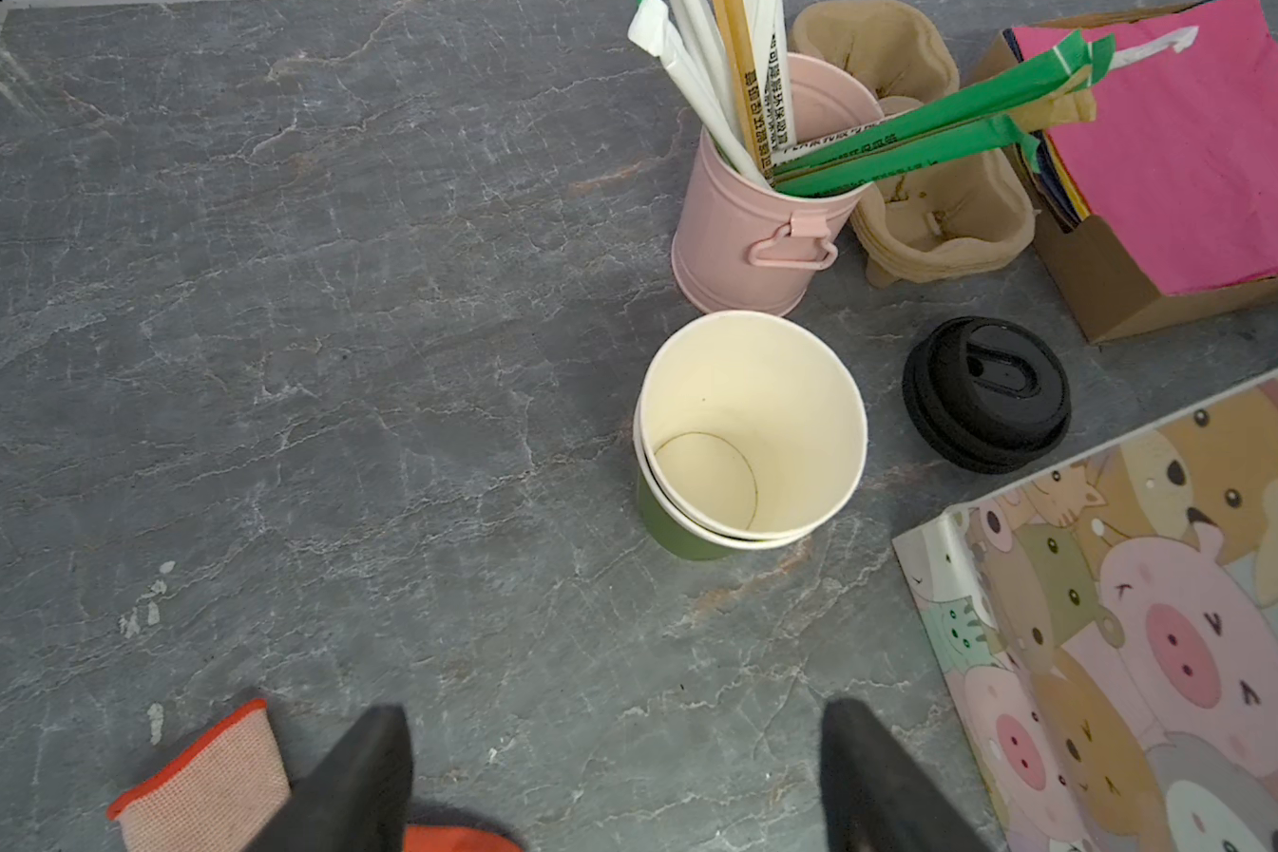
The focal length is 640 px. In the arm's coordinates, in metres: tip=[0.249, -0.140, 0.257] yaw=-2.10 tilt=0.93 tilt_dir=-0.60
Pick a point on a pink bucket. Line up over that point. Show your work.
Pink bucket: at (753, 239)
Where the gripper would land: (558, 728)
Offset right in the image ≈ 0.095 m
Offset up in the image ≈ 0.214 m
Image right, in the arm's axes = (cos(yaw), sin(yaw)) = (cos(-2.10), sin(-2.10)) = (-0.505, -0.863)
Image up, in the arm's axes = (-sin(yaw), cos(yaw)) = (0.863, -0.505)
Move = offset right · image right + offset up · image up = 0.095 · (-0.505, -0.863) + 0.214 · (0.863, -0.505) = (0.137, -0.190) m
New position = tip + move = (0.249, -0.140) + (0.137, -0.190) = (0.386, -0.330) m
Length of the move = √(0.137² + (-0.190)²) = 0.234 m
Lined up to begin with (within 0.02 m)? 0.234 ≥ 0.02, so no
